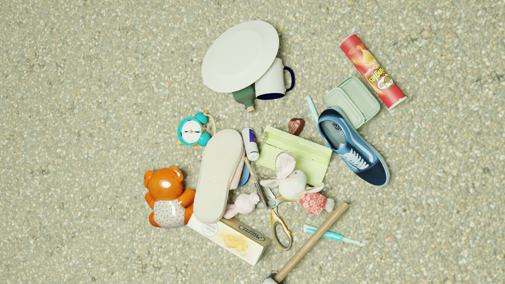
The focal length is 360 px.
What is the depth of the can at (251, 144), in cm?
98.5
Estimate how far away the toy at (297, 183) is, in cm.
91.1
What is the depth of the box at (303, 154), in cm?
96.5
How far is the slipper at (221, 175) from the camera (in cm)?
97.1
